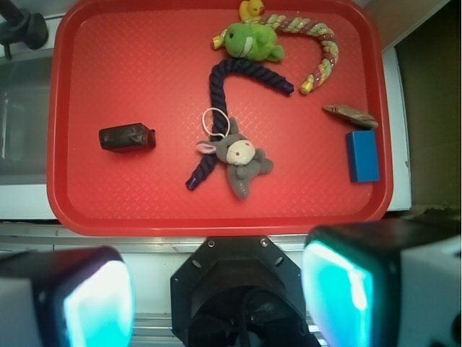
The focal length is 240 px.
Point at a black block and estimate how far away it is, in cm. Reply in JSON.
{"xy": [128, 138], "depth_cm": 24.6}
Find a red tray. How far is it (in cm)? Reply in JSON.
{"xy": [80, 210], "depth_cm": 28.1}
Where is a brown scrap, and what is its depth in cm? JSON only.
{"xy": [350, 116], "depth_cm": 28.1}
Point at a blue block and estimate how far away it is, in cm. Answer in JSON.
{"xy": [362, 155], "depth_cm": 27.9}
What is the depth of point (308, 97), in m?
0.29
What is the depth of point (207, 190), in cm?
28.5
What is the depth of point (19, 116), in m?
0.30
